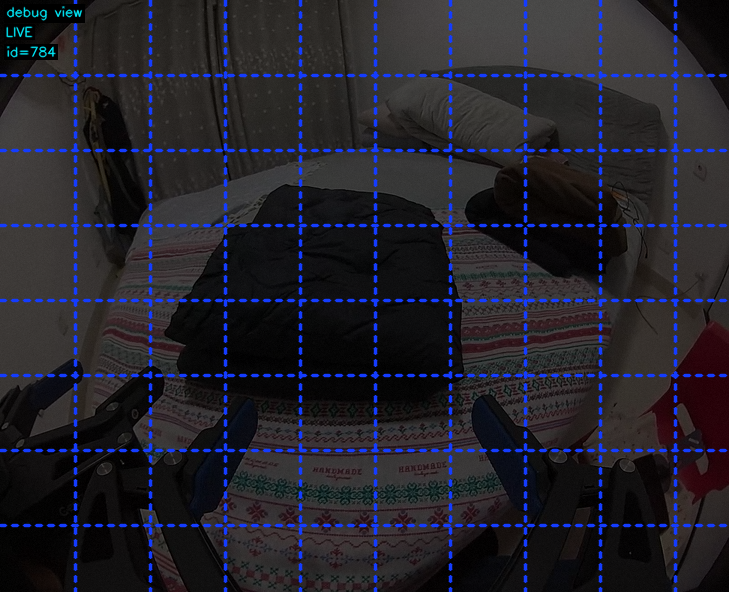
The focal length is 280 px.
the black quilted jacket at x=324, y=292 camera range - 0.274 m.
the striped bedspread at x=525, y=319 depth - 0.351 m.
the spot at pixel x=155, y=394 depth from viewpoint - 0.107 m.
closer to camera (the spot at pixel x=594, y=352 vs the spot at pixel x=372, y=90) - The spot at pixel x=594, y=352.
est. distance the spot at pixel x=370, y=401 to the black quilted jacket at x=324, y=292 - 0.115 m.
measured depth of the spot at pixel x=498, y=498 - 0.177 m.
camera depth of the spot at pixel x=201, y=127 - 1.644 m.
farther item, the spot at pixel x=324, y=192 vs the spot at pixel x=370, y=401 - The spot at pixel x=324, y=192.
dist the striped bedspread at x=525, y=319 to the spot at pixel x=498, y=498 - 0.254 m.
